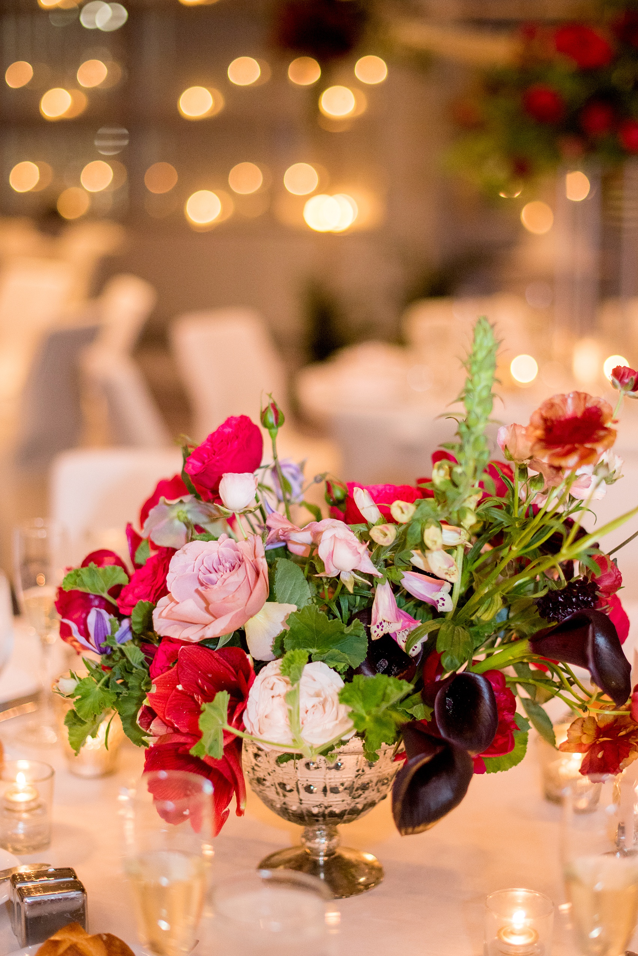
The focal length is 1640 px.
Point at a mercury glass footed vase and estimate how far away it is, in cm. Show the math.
Pixel: (324, 810)
Edges: (299, 758), (362, 892)
Size in the image = √((362 - 299)² + (892 - 758)²) = 148 px
True size ≈ 11.5 cm
Distance from the camera = focal length · true size / size in the image = 1640 · 11.5 / 148 = 127.4 cm
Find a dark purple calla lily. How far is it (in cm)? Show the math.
Pixel: (428, 780)
Edges: (414, 833), (439, 738)
Size in the image = √((439 - 414)² + (833 - 738)²) = 98 px
True size ≈ 6.8 cm
Distance from the camera = focal length · true size / size in the image = 1640 · 6.8 / 98 = 113.8 cm
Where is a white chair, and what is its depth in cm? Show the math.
Pixel: (242, 382)
Edges: (184, 315), (324, 507)
Size in the image = √((324 - 184)² + (507 - 315)²) = 238 px
True size ≈ 59.1 cm
Distance from the camera = focal length · true size / size in the image = 1640 · 59.1 / 238 = 407.2 cm
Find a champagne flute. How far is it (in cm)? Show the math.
Pixel: (40, 610)
Edges: (36, 518), (42, 746)
Size in the image = √((42 - 36)² + (746 - 518)²) = 228 px
True size ≈ 23.2 cm
Distance from the camera = focal length · true size / size in the image = 1640 · 23.2 / 228 = 166.9 cm
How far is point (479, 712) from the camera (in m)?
1.162
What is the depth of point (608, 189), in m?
3.009
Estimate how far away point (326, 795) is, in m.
1.257
